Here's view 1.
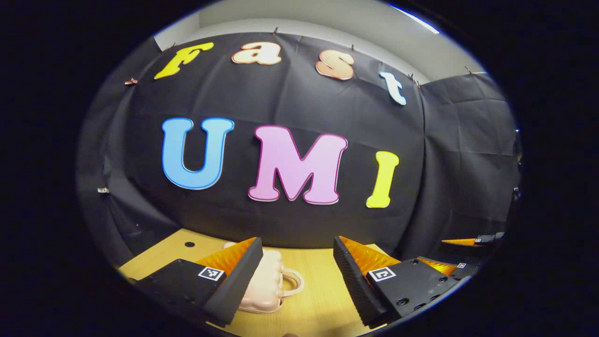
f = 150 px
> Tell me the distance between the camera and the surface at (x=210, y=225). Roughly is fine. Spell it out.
fifty-five centimetres
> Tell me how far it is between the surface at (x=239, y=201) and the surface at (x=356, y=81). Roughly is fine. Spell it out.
eighty-two centimetres
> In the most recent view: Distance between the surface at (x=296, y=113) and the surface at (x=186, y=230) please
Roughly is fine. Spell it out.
eighty-two centimetres
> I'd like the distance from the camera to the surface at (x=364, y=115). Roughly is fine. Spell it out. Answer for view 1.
sixty centimetres
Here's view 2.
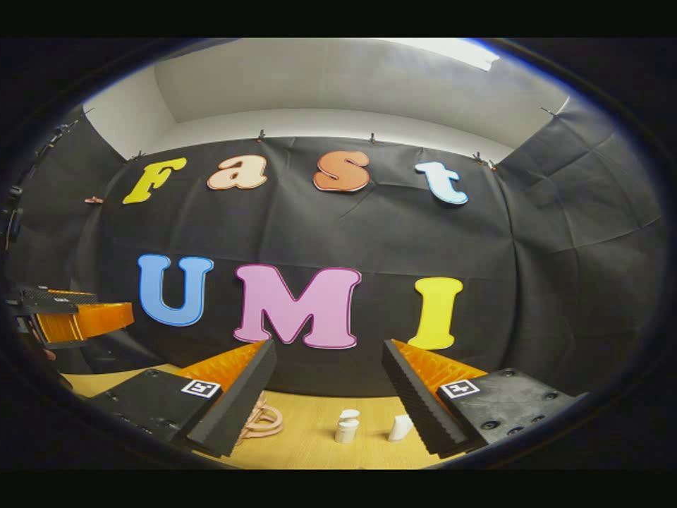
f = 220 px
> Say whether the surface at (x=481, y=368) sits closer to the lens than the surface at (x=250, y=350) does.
no
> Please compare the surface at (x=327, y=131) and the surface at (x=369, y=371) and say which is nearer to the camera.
the surface at (x=369, y=371)
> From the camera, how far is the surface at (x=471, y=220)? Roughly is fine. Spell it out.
sixty-seven centimetres
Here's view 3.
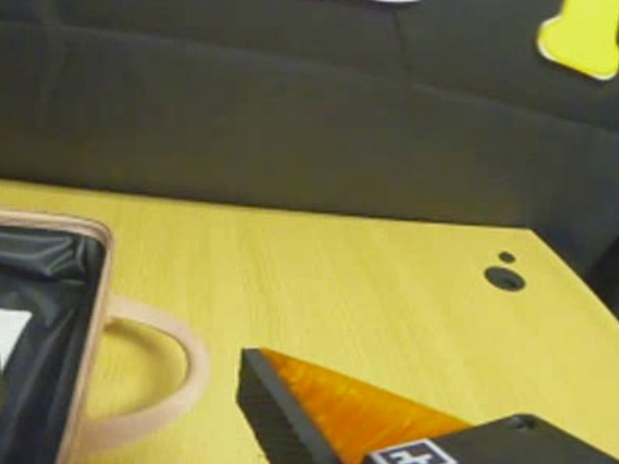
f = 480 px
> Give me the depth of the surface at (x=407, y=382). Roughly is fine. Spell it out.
thirty-eight centimetres
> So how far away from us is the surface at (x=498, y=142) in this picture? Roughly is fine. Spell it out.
fifty-eight centimetres
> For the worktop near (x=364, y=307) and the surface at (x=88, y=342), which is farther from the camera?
the worktop near (x=364, y=307)
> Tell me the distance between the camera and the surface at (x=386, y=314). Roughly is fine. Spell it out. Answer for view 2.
fifty-eight centimetres
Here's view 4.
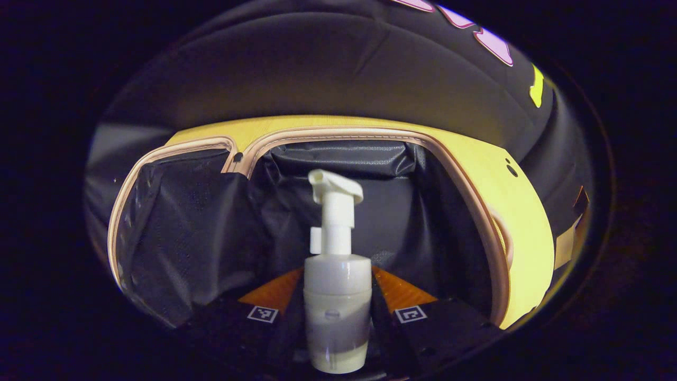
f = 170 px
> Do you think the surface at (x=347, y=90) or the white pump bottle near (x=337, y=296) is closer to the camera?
the white pump bottle near (x=337, y=296)
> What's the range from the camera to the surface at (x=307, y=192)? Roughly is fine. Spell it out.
twenty centimetres
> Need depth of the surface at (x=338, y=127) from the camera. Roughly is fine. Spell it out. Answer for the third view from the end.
one hundred centimetres
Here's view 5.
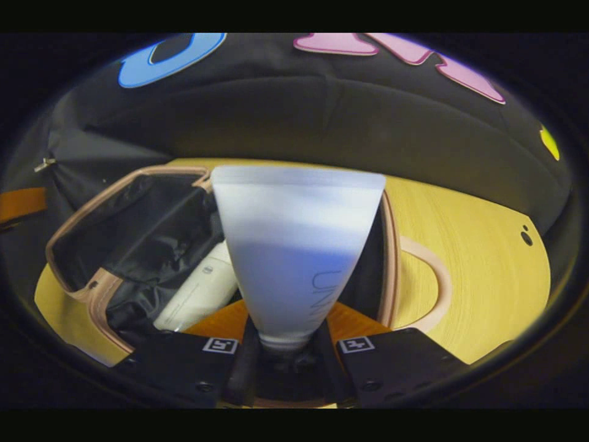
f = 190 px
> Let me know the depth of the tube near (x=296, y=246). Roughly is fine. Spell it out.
six centimetres
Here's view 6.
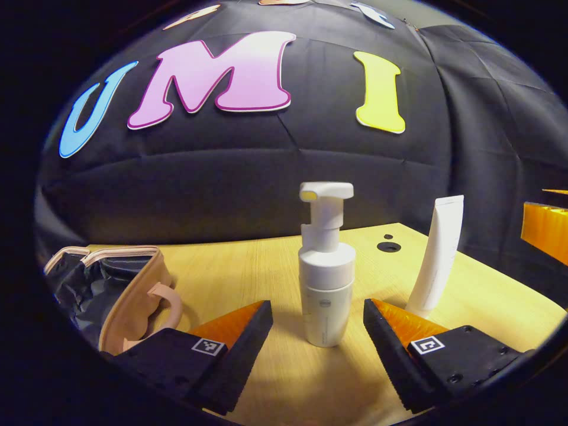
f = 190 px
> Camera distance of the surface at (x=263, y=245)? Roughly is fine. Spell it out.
forty-two centimetres
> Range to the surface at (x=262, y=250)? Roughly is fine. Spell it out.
forty centimetres
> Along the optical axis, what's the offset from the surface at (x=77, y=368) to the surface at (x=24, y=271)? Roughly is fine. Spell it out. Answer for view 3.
nine centimetres
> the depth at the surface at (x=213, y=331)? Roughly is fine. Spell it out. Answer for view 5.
seven centimetres
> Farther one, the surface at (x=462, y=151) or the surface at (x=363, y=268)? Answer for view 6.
the surface at (x=462, y=151)
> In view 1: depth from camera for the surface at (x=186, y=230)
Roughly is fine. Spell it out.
fifty-four centimetres
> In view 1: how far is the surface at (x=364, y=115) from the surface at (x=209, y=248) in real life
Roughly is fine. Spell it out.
ninety-seven centimetres
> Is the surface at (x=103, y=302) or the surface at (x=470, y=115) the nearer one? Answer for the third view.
the surface at (x=103, y=302)
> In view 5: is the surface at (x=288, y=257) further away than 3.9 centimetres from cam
yes
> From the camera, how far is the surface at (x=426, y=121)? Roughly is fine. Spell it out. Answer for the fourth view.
thirty-two centimetres
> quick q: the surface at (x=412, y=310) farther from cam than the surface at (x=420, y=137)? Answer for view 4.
no
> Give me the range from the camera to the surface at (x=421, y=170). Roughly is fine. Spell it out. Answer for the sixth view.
forty-three centimetres
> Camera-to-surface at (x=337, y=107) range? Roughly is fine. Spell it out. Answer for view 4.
twenty-eight centimetres
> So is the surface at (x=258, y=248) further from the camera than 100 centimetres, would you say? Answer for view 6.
no
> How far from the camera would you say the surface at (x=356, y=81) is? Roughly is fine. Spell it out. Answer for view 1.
sixty centimetres
